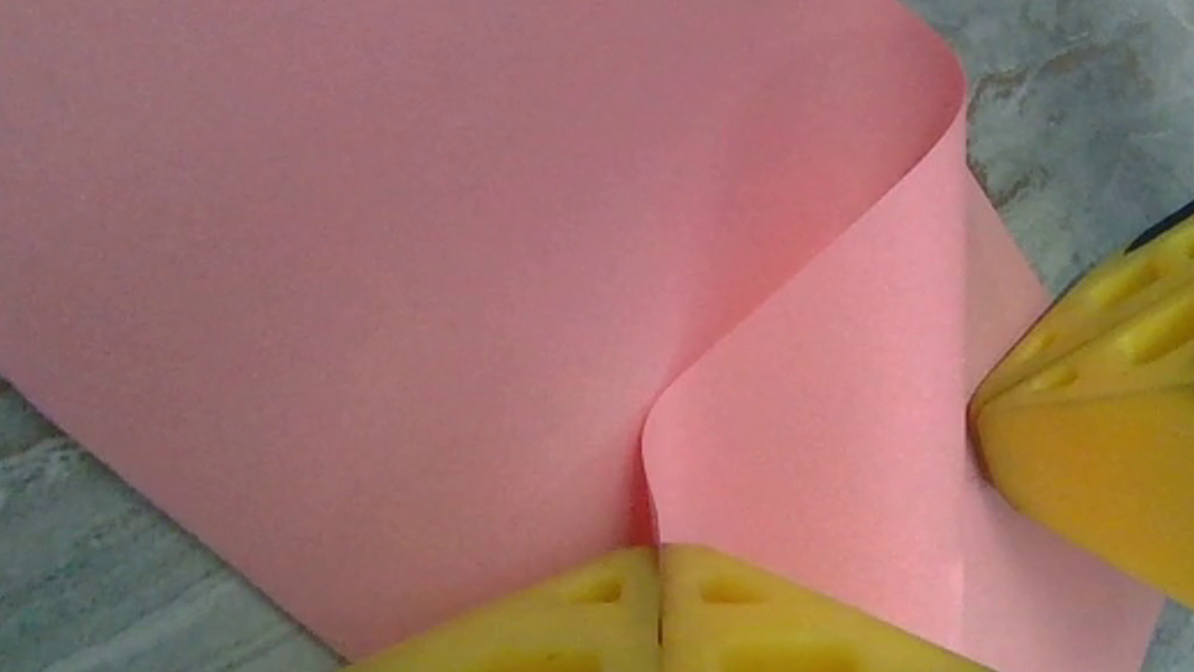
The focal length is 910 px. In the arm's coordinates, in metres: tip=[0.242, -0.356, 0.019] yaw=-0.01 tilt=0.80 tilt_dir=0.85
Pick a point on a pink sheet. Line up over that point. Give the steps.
Pink sheet: at (403, 118)
Where the gripper would land: (636, 592)
Error right in the image ~ -0.027 m
Error up in the image ~ 0.047 m
Image right, in the arm's axes = (cos(yaw), sin(yaw)) = (cos(-0.01), sin(-0.01)) = (1.000, -0.010)
Image up, in the arm's axes = (-sin(yaw), cos(yaw)) = (0.010, 1.000)
Move = error right * image right + error up * image up = -0.027 * (1.000, -0.010) + 0.047 * (0.010, 1.000) = (-0.027, 0.047) m
Target = tip + move = (0.242, -0.356) + (-0.027, 0.047) = (0.215, -0.309) m
Length of the move = sqrt((-0.027)**2 + 0.047**2) = 0.054 m
Already lined up (within 0.02 m)? 0.054 >= 0.02, so no
